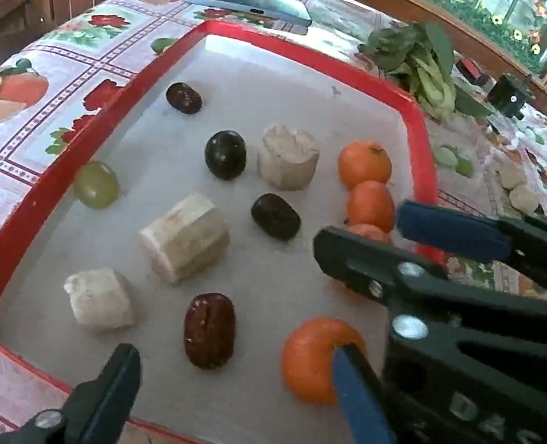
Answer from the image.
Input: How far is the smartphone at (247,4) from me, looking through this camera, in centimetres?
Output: 37cm
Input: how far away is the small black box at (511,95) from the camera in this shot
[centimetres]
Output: 45cm
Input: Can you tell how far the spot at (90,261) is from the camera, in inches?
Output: 6in
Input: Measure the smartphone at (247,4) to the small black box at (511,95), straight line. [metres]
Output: 0.42m
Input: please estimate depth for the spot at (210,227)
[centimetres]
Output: 15cm
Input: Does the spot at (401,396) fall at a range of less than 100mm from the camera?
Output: yes
